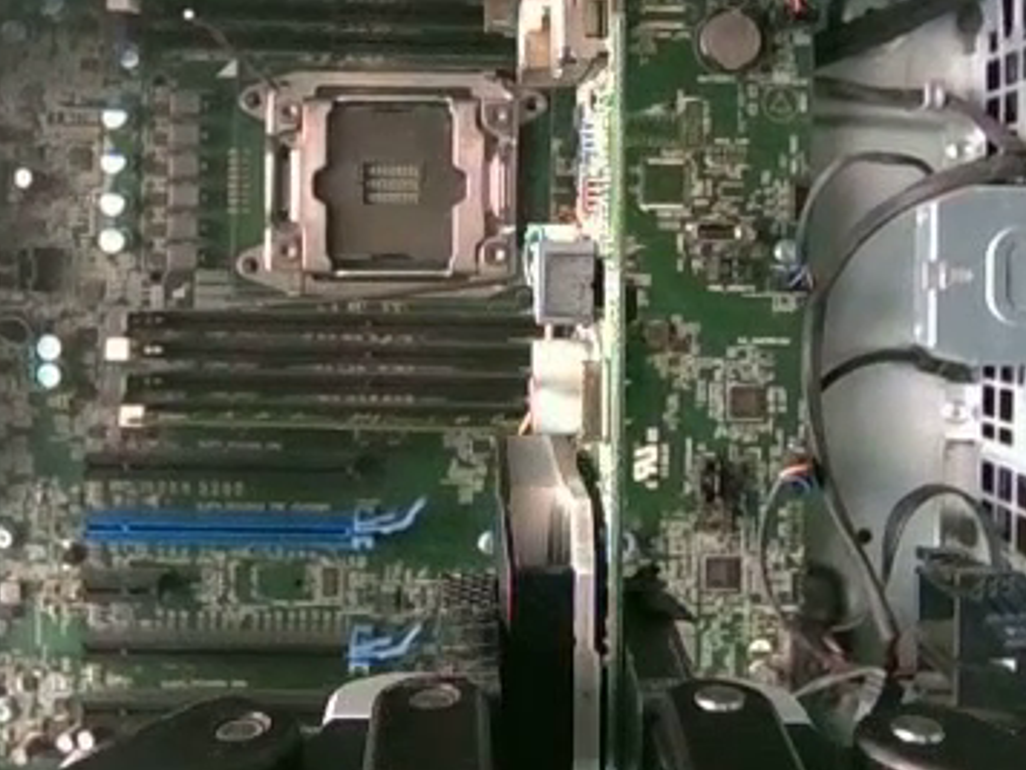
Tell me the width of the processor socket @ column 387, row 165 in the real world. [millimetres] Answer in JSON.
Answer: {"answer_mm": 83}
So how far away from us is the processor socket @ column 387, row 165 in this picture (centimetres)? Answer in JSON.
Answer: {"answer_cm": 38.3}
